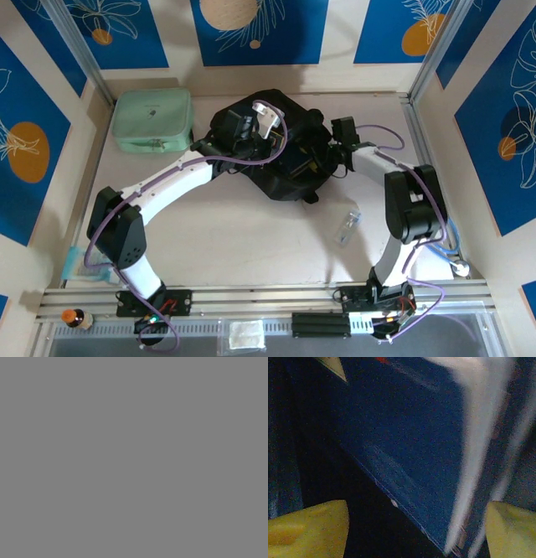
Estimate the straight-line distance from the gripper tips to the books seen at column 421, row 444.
31 mm
